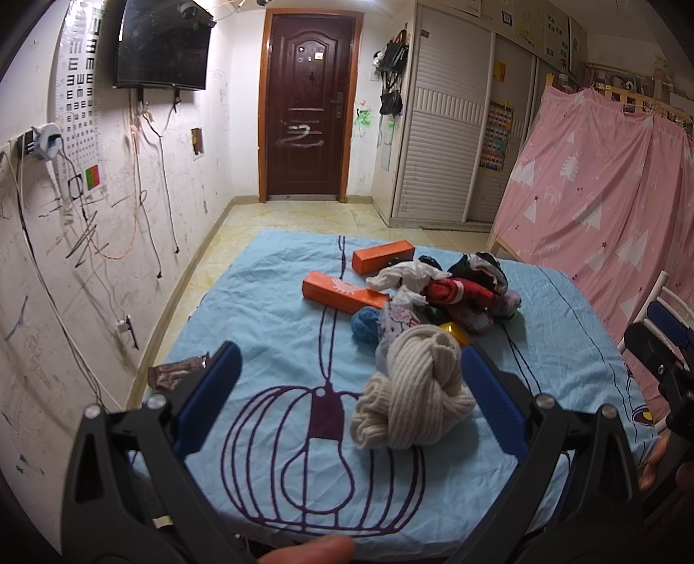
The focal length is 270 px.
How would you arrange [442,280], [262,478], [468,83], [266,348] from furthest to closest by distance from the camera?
[468,83]
[442,280]
[266,348]
[262,478]

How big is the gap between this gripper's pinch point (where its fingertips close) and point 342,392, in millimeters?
93

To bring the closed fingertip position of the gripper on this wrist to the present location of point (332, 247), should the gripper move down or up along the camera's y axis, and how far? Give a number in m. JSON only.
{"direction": "up", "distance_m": 0.074}

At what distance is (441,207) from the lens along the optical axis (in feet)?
7.523

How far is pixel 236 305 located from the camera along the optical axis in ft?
0.889

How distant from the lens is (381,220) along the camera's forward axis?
2445 mm

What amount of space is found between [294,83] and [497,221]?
85.49 inches

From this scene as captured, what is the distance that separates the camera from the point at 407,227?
235.6cm

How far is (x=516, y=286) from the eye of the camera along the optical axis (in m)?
0.362

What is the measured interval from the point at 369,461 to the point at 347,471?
0.056ft

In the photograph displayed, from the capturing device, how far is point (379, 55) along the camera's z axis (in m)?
1.738

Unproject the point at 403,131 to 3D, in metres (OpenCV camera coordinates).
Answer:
(0.407, -1.110, 1.844)

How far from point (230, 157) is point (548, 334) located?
2745 millimetres

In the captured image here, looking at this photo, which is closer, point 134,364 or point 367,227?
point 134,364

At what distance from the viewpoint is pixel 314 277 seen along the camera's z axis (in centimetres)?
28.9

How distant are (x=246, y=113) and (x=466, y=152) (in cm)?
204.8

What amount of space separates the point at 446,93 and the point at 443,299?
2.167m

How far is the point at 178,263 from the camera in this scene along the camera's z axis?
130.1 centimetres

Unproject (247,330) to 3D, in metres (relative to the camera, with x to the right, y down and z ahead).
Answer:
(-0.100, 0.054, 0.241)

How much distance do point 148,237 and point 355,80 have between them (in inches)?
86.23

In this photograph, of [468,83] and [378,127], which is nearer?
[468,83]

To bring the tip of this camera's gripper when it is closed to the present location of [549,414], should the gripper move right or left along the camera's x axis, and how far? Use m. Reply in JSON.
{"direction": "right", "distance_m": 0.061}

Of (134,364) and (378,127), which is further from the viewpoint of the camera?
(378,127)

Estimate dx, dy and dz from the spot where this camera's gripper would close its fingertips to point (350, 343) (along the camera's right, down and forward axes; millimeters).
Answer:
(0, 31, 116)

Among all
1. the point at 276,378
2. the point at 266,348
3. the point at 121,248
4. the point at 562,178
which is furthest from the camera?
the point at 562,178

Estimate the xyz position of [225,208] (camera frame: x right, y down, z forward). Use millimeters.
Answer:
(-1170, -613, 2259)

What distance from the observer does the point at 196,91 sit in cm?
121.6
